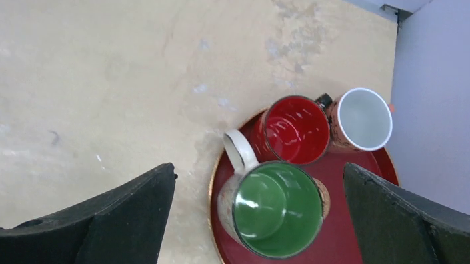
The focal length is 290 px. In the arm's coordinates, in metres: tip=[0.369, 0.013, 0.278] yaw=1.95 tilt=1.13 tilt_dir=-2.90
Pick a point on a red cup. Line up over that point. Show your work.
Red cup: pixel (289, 137)
Spot straight below the gripper: (203, 207)
Gap right in the image ≈ 0.120 m
Gap up in the image ≈ 0.103 m
Image right, in the arm's axes = (cos(yaw), sin(yaw)) = (cos(1.95), sin(1.95)) = (-0.370, 0.929)
Image up, in the arm's axes = (-sin(yaw), cos(yaw)) = (-0.929, -0.370)
Move = gap right · image right + gap up · image up = 0.120 · (-0.370, 0.929) + 0.103 · (-0.929, -0.370) = (-0.140, 0.073) m
New position = tip + move = (0.369, 0.013) + (-0.140, 0.073) = (0.229, 0.086) m
Distance to move = √((-0.140)² + 0.073²) = 0.158 m
Lined up before the move (within 0.02 m)? 0.158 ≥ 0.02, so no
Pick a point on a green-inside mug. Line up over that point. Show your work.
Green-inside mug: pixel (272, 197)
Spot straight below the gripper: (203, 207)
Gap right in the image ≈ 0.092 m
Gap up in the image ≈ 0.016 m
Image right, in the arm's axes = (cos(yaw), sin(yaw)) = (cos(1.95), sin(1.95)) = (-0.370, 0.929)
Image up, in the arm's axes = (-sin(yaw), cos(yaw)) = (-0.929, -0.370)
Move = gap right · image right + gap up · image up = 0.092 · (-0.370, 0.929) + 0.016 · (-0.929, -0.370) = (-0.049, 0.080) m
New position = tip + move = (0.369, 0.013) + (-0.049, 0.080) = (0.320, 0.093) m
Distance to move = √((-0.049)² + 0.080²) = 0.094 m
Lined up before the move (within 0.02 m)? 0.094 ≥ 0.02, so no
